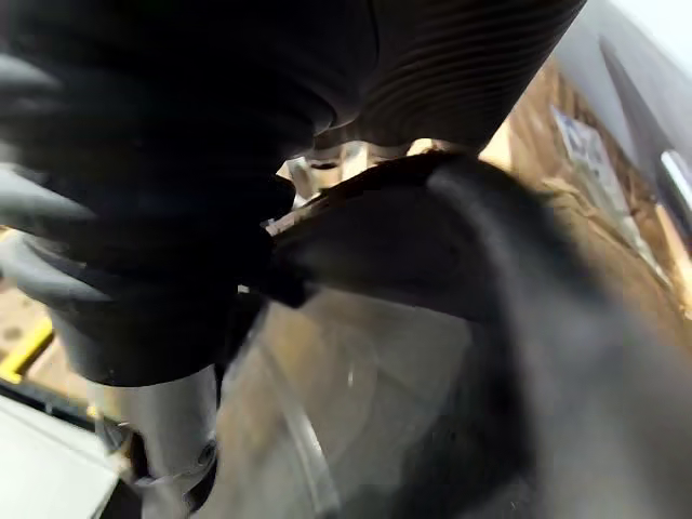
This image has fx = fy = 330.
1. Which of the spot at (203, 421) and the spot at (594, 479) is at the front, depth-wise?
spot at (594, 479)
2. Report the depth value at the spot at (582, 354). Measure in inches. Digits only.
2.6
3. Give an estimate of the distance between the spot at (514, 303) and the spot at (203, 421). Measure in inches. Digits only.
3.3
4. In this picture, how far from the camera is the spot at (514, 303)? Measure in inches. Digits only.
3.1
